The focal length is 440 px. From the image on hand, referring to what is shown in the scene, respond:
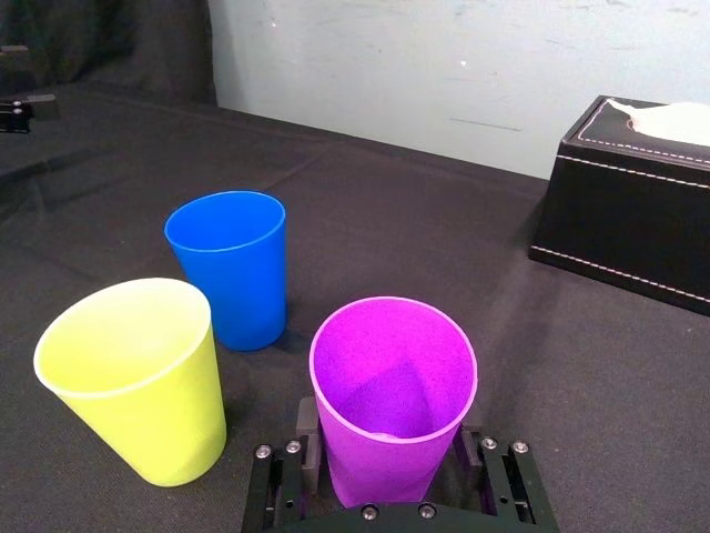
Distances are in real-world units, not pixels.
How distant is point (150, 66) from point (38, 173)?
1.621ft

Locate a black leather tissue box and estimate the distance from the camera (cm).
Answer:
[632, 199], 27.6 cm

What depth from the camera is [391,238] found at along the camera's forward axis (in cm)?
36.9

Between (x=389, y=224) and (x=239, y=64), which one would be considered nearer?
(x=389, y=224)

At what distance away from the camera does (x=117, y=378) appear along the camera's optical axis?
200 millimetres

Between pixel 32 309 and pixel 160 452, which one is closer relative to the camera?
pixel 160 452

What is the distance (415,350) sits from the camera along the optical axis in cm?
17.5

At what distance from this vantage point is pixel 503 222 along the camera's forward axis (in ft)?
1.264

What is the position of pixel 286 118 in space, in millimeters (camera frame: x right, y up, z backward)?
(-160, 342, -959)

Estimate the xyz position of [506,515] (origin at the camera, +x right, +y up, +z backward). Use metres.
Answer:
(0.046, -0.075, -0.135)

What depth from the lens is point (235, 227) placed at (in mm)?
272

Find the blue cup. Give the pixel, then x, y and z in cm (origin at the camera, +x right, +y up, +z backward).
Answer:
[227,268], at (-6.6, 0.3, -22.1)

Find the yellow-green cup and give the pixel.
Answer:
[133,378]

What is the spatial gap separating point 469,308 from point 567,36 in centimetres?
49.7

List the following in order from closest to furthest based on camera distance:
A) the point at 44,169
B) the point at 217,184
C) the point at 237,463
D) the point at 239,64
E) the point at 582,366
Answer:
the point at 237,463 < the point at 582,366 < the point at 217,184 < the point at 44,169 < the point at 239,64

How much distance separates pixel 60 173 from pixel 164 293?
389mm

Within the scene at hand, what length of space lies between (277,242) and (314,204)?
0.619 feet

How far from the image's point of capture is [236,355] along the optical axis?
0.267 metres

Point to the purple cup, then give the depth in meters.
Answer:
[395,378], 0.183 meters

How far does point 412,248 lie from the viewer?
1.168 ft

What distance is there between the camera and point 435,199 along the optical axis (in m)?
0.420
